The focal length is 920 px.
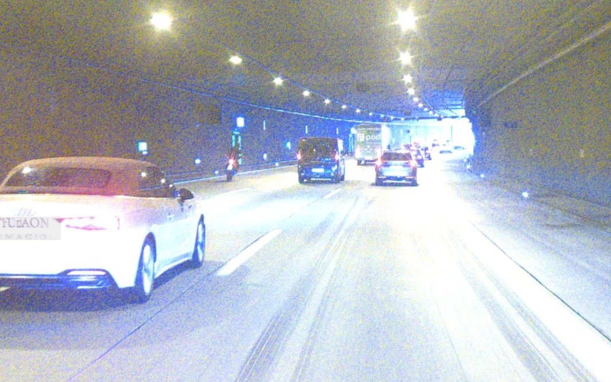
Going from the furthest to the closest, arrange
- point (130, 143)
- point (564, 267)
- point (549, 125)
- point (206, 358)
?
point (130, 143) → point (549, 125) → point (564, 267) → point (206, 358)

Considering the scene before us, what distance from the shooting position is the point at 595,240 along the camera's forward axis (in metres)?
15.5

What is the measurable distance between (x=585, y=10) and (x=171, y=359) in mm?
17422

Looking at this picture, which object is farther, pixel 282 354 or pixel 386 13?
pixel 386 13

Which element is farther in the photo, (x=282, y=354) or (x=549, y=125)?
(x=549, y=125)

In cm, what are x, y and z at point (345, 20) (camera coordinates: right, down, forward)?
(115, -475, 2671)

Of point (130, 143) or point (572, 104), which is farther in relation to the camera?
point (130, 143)

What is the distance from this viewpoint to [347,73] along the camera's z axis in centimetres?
4574

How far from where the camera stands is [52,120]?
30.5 metres

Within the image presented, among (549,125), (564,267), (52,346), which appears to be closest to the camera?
(52,346)

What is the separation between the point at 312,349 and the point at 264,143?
205 ft

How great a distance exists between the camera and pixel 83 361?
739cm

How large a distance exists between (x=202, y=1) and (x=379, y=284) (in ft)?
46.1

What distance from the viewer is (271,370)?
21.4 ft

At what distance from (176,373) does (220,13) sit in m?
19.6

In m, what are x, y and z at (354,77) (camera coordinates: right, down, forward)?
(2.56, -5.73, 48.47)

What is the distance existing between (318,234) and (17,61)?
14.8m

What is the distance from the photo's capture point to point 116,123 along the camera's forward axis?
36.9 meters

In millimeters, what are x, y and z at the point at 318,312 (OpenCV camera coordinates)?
(123, 1083, 8717)

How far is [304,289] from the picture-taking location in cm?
1029

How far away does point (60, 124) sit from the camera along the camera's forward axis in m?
31.0

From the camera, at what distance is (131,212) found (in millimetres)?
8828

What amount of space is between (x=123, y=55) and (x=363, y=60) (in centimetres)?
1055
